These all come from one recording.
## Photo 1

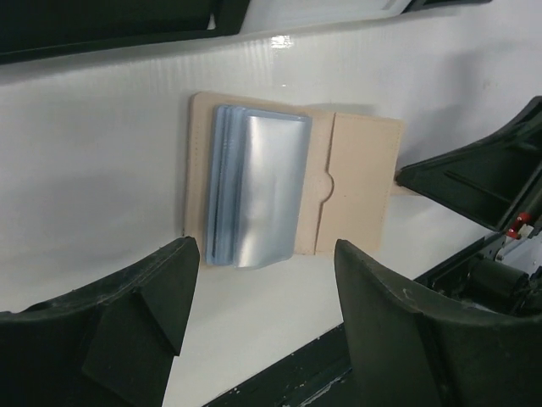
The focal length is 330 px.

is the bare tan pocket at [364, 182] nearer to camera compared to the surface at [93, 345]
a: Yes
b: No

b

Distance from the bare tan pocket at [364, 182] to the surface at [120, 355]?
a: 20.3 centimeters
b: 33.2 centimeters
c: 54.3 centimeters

a

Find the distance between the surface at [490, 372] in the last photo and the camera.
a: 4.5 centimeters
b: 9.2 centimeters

a

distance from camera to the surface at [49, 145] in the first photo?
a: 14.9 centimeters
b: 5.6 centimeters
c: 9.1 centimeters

a

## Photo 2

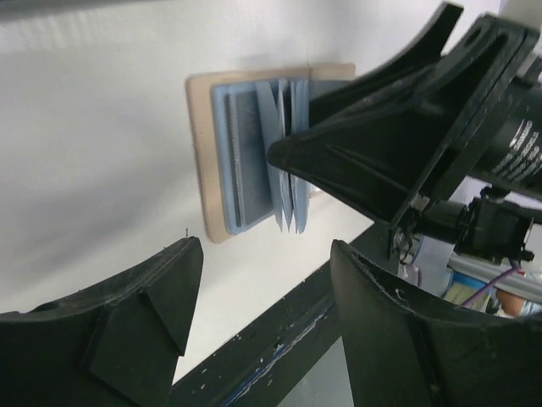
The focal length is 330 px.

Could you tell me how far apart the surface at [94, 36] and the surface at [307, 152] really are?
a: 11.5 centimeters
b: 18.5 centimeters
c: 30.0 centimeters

a

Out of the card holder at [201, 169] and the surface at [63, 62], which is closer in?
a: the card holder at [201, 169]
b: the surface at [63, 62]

b

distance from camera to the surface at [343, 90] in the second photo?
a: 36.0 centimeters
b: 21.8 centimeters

b

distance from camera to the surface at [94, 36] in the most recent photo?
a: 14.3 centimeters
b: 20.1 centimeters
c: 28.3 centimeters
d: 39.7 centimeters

a

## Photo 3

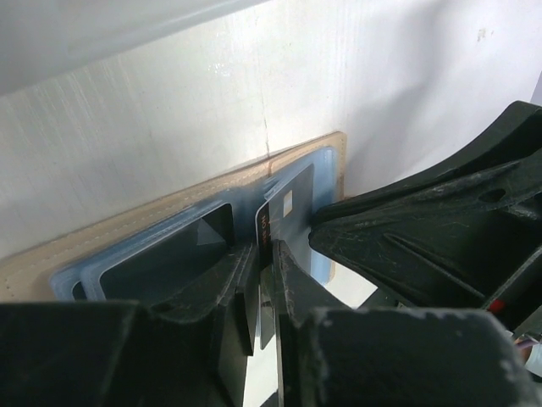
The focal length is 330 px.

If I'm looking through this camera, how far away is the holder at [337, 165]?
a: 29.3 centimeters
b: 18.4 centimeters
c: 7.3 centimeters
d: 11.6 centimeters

b

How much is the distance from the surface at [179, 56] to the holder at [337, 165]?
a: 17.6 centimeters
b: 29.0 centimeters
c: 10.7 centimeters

c

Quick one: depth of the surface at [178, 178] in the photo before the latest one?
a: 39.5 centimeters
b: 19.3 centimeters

b

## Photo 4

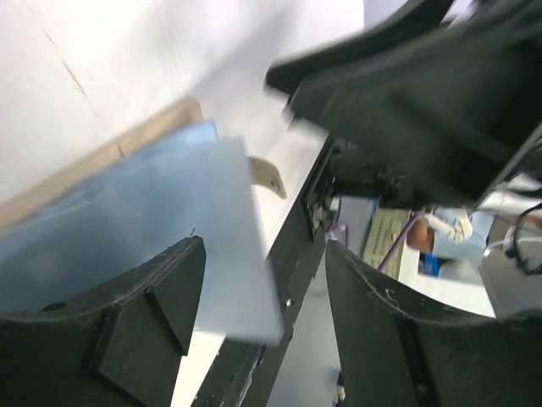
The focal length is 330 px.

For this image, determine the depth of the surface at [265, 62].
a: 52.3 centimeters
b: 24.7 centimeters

b

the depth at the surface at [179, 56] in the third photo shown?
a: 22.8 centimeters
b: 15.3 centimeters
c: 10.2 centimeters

c

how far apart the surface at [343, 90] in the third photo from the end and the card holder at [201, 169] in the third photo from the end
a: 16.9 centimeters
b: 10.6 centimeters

b

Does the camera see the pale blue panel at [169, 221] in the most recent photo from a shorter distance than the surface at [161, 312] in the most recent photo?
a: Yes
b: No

b

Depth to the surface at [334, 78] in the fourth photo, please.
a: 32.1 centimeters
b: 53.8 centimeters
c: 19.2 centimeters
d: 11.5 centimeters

d

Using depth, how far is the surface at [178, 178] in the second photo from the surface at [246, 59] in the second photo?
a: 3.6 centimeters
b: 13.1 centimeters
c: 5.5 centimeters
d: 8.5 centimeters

d

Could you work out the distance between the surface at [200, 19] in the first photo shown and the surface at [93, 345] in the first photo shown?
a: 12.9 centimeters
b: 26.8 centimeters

a

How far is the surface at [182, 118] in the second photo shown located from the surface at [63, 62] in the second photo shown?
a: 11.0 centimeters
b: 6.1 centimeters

b

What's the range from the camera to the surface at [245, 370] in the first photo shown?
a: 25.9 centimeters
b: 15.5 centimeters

a

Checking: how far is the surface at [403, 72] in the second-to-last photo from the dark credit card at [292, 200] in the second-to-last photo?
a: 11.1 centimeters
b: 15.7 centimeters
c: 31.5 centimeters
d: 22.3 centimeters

a

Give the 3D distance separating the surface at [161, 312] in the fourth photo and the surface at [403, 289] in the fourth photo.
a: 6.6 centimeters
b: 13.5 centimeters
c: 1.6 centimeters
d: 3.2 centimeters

a

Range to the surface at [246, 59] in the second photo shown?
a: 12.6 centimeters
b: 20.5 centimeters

b

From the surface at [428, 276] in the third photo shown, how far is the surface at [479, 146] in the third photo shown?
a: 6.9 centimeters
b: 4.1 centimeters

a

